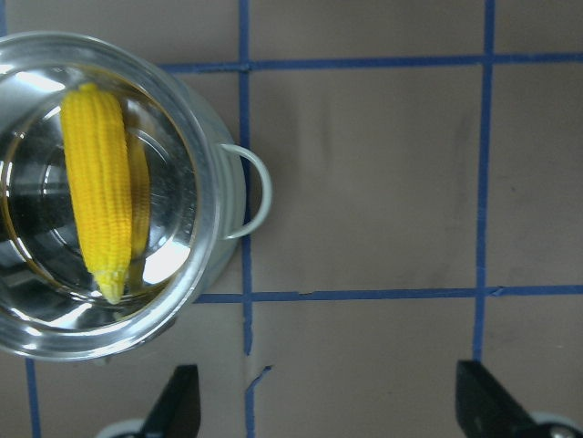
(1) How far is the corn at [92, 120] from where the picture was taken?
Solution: 13.4 inches
